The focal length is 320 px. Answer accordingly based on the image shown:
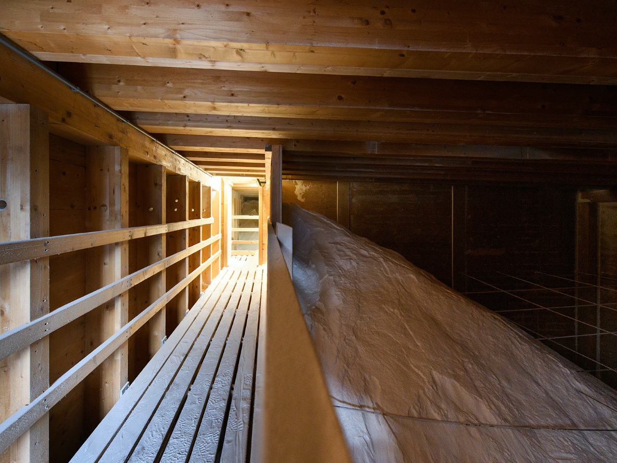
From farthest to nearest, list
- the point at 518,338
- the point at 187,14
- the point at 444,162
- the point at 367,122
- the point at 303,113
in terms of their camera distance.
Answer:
the point at 444,162, the point at 367,122, the point at 303,113, the point at 518,338, the point at 187,14

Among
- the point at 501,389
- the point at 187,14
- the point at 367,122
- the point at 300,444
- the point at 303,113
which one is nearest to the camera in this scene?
the point at 300,444

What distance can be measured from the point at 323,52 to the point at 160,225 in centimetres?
228

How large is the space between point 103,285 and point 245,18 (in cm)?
214

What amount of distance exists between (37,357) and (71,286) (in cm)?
89

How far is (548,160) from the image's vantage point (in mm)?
4392

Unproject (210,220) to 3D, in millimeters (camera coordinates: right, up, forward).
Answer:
(-1605, 177, 5151)

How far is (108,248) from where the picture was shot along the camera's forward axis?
7.98 ft

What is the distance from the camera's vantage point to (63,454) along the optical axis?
2.17 meters

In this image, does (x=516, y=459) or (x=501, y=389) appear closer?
(x=516, y=459)

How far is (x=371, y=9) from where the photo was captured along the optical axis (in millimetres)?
1516

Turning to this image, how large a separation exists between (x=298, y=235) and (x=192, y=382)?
5.43ft

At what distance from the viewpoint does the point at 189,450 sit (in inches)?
58.4

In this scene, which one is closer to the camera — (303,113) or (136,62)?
(136,62)

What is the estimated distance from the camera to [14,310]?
57.3 inches

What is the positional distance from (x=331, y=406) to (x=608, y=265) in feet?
37.2

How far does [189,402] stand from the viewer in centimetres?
183

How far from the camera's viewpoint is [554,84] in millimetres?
2498

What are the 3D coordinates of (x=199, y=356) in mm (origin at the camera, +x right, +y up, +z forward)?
(-832, -944, 2400)

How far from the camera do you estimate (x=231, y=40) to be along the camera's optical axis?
146 cm

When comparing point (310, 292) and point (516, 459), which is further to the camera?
point (310, 292)

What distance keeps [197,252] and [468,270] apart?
6.51 meters

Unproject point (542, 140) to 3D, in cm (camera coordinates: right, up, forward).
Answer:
(237, 92, 340)
